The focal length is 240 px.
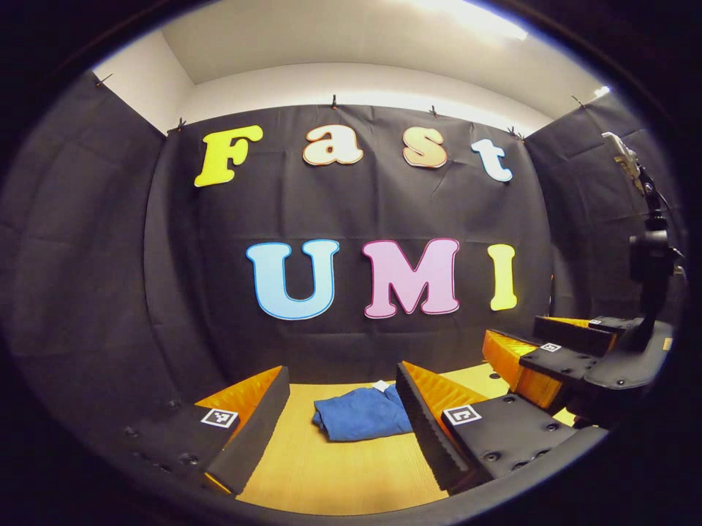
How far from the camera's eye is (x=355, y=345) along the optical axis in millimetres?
817

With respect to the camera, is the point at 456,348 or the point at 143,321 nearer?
the point at 143,321

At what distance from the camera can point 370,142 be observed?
83.0 centimetres

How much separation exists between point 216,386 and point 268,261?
659mm

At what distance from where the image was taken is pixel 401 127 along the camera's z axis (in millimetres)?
856

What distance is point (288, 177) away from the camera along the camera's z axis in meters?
0.801

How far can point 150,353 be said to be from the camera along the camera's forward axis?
0.575 metres

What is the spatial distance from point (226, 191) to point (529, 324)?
1.541 m

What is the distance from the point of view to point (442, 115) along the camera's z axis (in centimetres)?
91.2

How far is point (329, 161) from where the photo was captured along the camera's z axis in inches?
32.30

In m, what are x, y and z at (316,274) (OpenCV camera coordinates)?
(-0.119, 0.044, 0.797)

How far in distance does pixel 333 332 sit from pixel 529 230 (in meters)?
1.067

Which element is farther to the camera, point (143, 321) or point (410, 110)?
point (410, 110)

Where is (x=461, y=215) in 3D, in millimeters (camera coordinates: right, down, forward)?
(448, -218, 859)

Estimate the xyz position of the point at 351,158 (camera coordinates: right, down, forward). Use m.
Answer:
(0.006, -0.461, 0.830)

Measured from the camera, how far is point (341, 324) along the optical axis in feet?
2.655

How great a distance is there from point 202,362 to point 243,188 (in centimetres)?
80.8

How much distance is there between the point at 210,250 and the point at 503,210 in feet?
4.101

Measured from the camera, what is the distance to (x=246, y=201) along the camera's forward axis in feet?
2.550

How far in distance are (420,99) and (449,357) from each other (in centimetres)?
146.4
